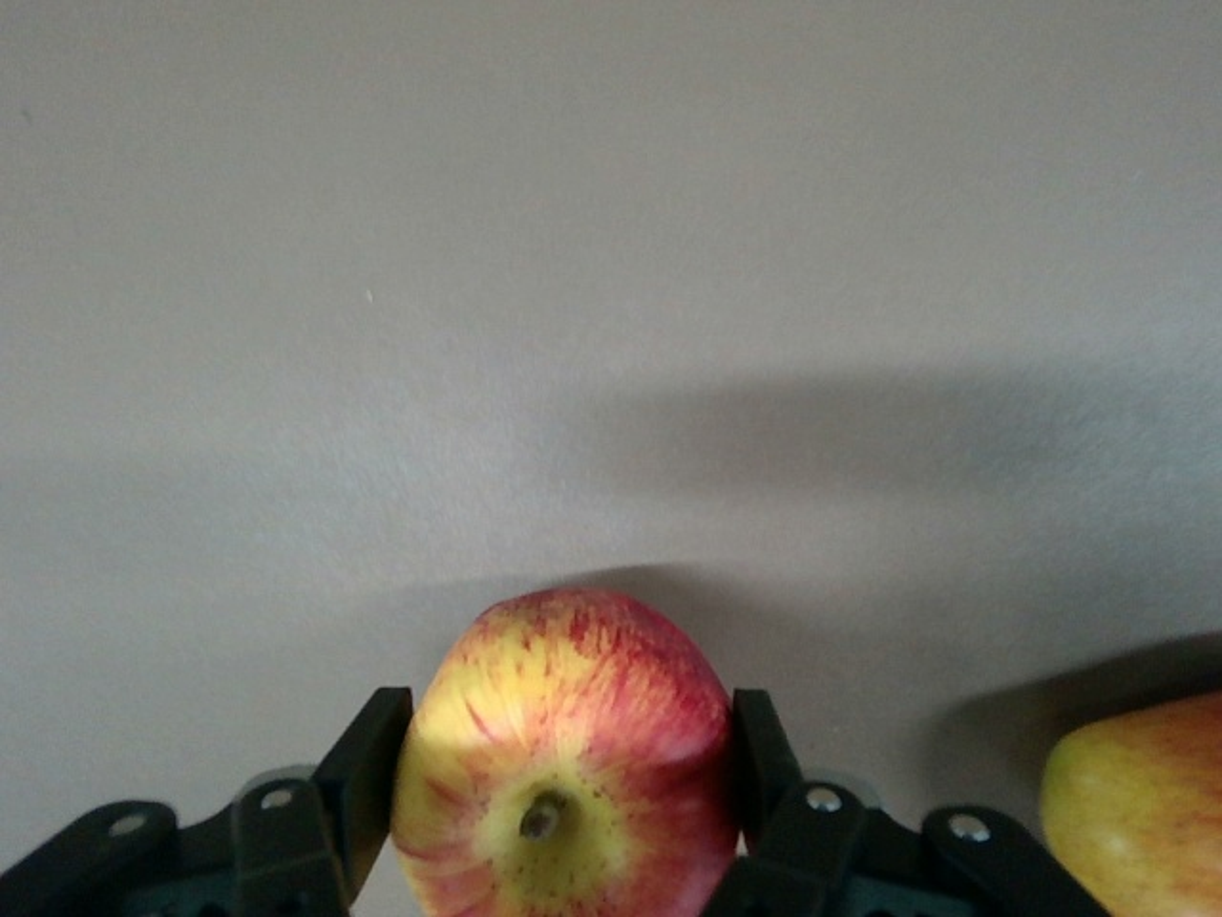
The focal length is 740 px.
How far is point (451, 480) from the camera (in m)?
0.204
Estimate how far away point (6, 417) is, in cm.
22.0
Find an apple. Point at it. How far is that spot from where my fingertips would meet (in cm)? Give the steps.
Where the fingertips would meet: at (570, 746), depth ~ 16.4 cm
Apple: at (562, 778), depth ~ 12.8 cm
Ahead = object depth - fingertip depth = 12.8 - 16.4 = -3.6 cm
Right of the fingertips ~ 0.1 cm
Down from the fingertips ~ -0.8 cm
Straight-line distance = sqrt(ahead**2 + right**2 + down**2) = sqrt((-3.6)**2 + 0.1**2 + (-0.8)**2) = 3.7 cm
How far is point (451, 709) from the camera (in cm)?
13.1
